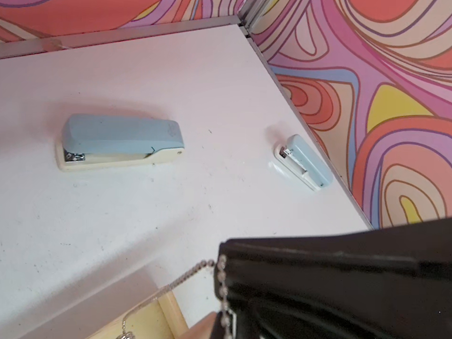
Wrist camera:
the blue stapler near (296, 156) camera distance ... 20.8 inches
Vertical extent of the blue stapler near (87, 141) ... 2.5 inches
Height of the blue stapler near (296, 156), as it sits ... 1.9 inches
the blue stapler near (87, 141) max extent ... 5.6 inches
